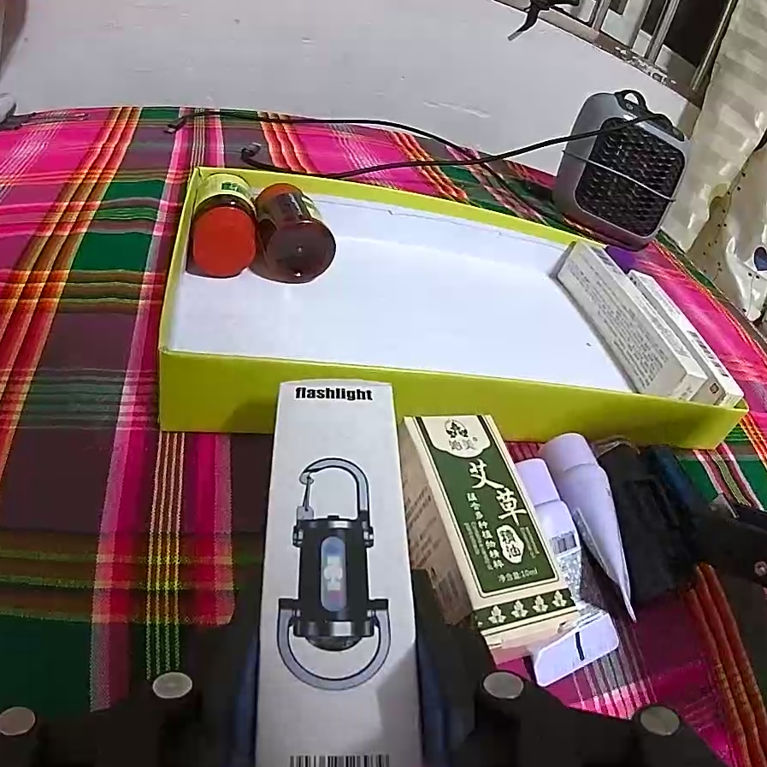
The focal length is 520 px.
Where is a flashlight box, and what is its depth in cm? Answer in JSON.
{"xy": [340, 764], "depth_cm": 8.1}
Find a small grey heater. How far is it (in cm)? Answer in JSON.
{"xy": [616, 176], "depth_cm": 37.5}
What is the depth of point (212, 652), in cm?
8.8
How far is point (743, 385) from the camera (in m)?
0.305
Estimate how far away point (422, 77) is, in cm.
57.7
